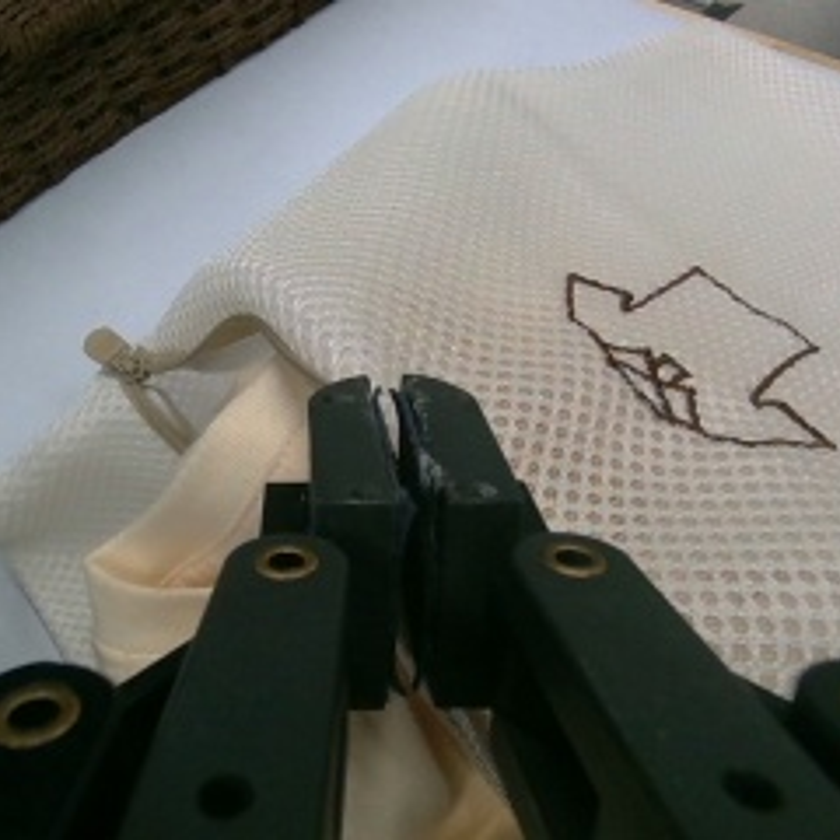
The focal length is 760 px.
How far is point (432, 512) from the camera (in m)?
0.083
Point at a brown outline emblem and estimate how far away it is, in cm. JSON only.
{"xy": [694, 362], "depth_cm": 23.7}
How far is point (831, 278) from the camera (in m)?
0.258
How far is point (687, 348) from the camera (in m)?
0.240
